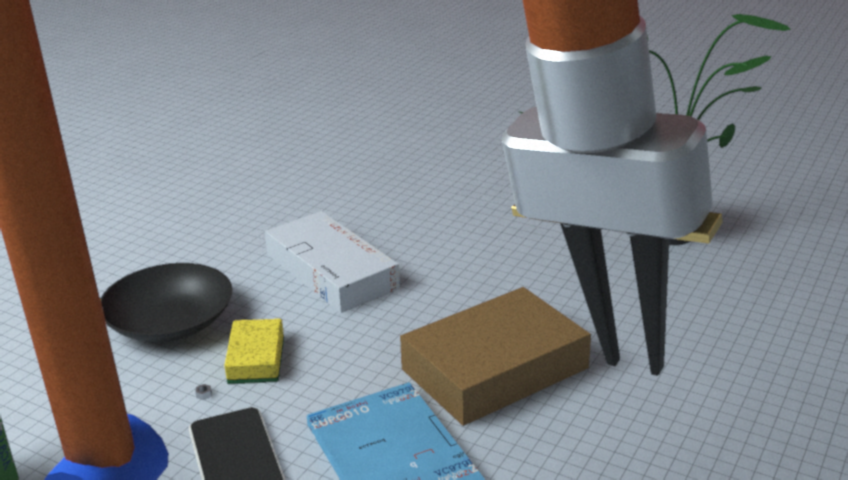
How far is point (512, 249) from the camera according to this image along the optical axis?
137.2cm

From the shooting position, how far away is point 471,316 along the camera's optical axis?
3.779ft

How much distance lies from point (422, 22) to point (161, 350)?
1230 millimetres

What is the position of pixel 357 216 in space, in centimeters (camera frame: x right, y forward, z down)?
(-9.5, 146.4, -3.4)

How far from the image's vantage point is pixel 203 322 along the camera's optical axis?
1.177m

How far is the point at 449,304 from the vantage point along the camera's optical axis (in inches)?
49.64

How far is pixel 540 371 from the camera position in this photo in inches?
43.12

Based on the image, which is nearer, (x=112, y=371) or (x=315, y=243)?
(x=112, y=371)

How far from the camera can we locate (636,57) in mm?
445

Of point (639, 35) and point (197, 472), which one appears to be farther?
point (197, 472)

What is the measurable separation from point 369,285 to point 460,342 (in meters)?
0.193

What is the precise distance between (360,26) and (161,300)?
1093 millimetres

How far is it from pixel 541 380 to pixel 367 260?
0.972 ft

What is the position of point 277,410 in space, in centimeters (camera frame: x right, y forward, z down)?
(-15.6, 109.2, 18.2)

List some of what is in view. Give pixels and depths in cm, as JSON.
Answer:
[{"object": "bowl", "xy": [166, 301], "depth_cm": 127.6}, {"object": "box", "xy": [494, 354], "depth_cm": 108.9}]

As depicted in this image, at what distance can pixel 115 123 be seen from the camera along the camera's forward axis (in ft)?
5.842

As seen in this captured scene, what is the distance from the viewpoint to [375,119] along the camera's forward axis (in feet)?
5.797

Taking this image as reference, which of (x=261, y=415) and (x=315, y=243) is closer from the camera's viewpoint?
(x=261, y=415)
